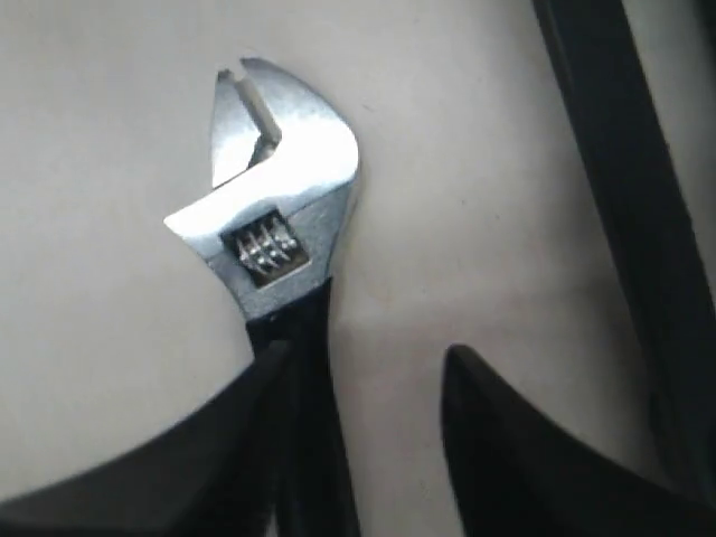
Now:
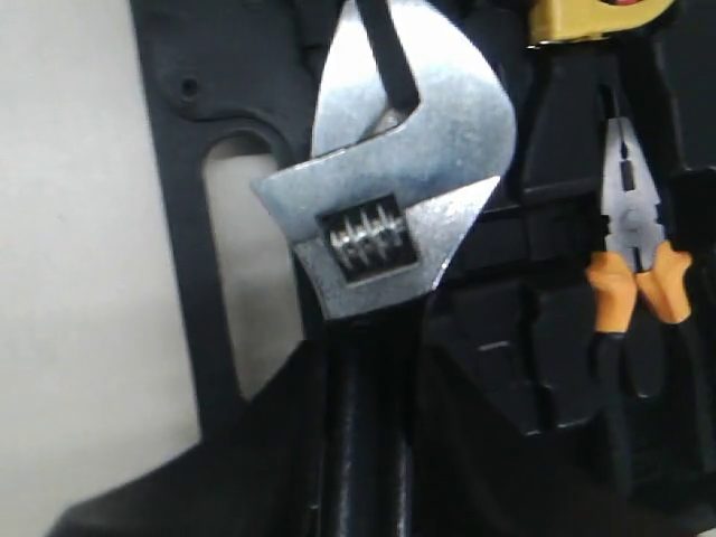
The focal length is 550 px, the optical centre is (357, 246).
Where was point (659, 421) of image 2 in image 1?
out of view
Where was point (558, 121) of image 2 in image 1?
out of view
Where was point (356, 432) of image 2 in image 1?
moved
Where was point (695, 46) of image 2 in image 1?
out of view
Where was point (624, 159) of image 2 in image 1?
out of view
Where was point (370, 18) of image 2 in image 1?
moved
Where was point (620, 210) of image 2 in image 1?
out of view
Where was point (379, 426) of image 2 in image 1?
moved
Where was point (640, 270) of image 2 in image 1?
out of view
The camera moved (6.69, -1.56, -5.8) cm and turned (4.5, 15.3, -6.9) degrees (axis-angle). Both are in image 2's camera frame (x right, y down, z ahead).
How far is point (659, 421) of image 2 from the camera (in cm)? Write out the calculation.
In image 1: out of view, so can't triangulate
Depth by eye ≈ 23.2 cm
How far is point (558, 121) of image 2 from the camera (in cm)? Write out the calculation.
In image 1: out of view, so can't triangulate
Depth by eye ≈ 21.5 cm
